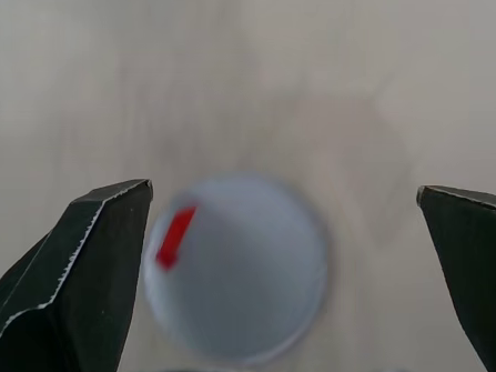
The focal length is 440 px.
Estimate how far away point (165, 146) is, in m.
0.139
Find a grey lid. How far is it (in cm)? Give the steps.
Location: (235, 270)
Edge pixels: (206, 354), (268, 179)
Size in the image = sqrt((268 - 206)^2 + (354 - 179)^2) = 186 px
Actual size ≈ 5.2 cm
Distance from the camera = focal length * actual size / size in the image = 440 * 5.2 / 186 = 12.3 cm
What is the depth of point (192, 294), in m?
0.119
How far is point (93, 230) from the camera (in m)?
0.069
